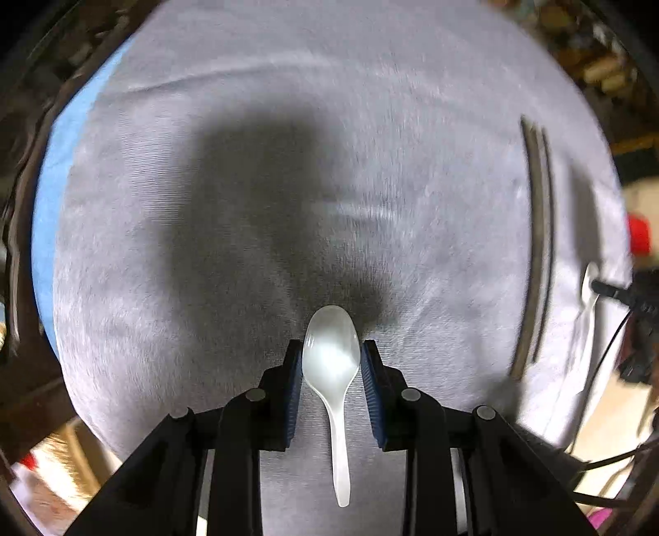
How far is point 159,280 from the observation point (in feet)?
0.412

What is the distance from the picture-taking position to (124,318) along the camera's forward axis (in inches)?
4.78

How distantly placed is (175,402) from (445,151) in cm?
25.1

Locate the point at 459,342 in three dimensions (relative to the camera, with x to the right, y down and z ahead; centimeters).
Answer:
(8.9, 4.1, 15.6)

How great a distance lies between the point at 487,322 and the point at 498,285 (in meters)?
0.029

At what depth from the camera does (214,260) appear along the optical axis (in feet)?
0.429

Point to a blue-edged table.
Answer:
[45,198]

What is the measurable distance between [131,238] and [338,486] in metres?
0.219

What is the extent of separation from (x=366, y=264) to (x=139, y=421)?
0.195m

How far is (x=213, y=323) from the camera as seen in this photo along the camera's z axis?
13.2 cm

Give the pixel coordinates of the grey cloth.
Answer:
(206, 206)

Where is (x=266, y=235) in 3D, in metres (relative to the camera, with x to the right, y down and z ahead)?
(-0.035, -0.026, 0.135)

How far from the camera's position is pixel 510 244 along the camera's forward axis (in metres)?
0.161

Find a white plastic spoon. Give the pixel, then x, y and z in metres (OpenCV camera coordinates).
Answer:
[330, 354], at (0.000, 0.039, 0.133)

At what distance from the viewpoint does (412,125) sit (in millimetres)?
146

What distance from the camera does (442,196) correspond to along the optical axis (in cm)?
15.0

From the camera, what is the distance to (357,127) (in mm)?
140
